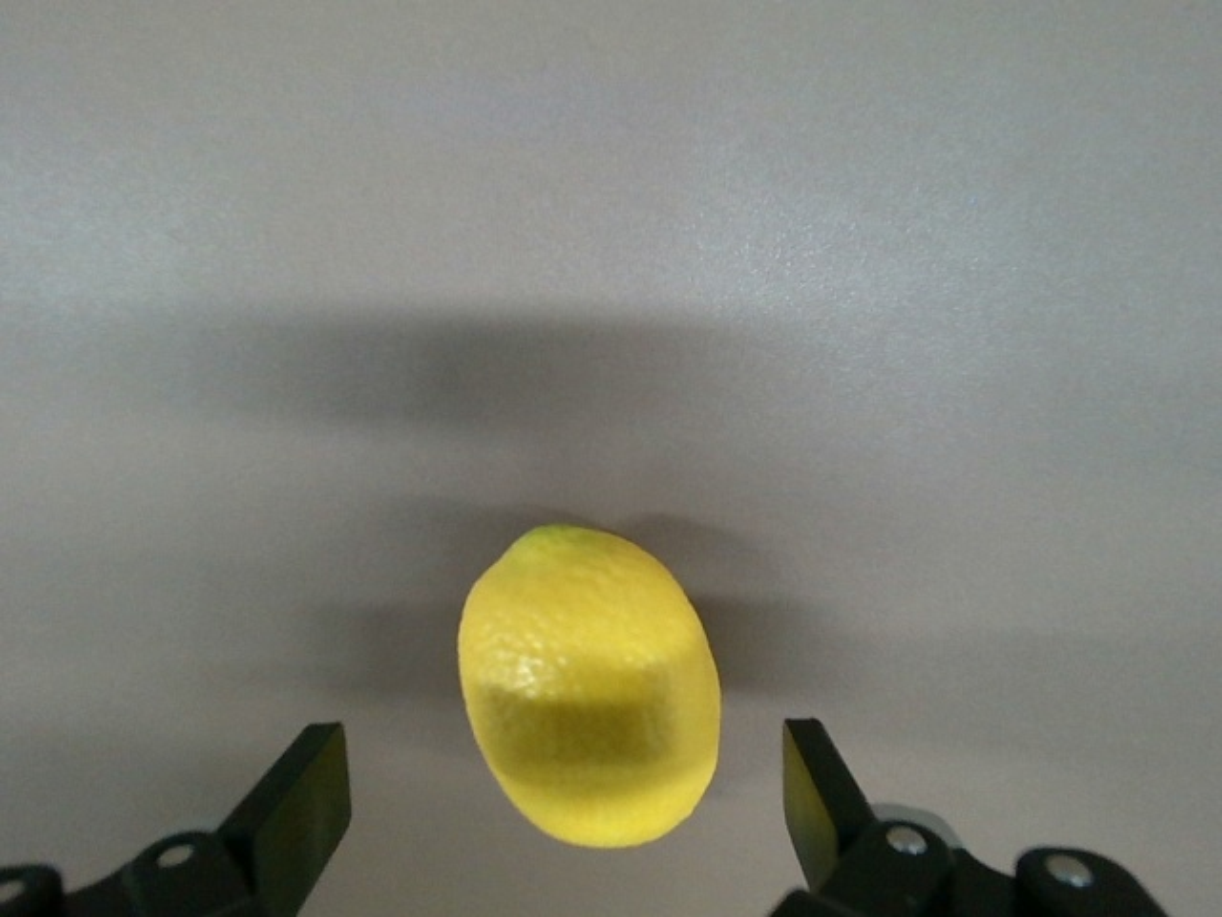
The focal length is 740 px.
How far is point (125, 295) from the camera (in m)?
0.195
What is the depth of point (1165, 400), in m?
0.175
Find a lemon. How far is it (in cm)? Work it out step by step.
Position in the image: (592, 692)
Endpoints: (541, 528), (638, 842)
Size in the image = √((638 − 541)² + (842 − 528)²) = 329 px
Real size ≈ 7.4 cm
Depth = focal length × real size / size in the image = 740 × 7.4 / 329 = 16.6 cm
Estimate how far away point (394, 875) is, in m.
0.212
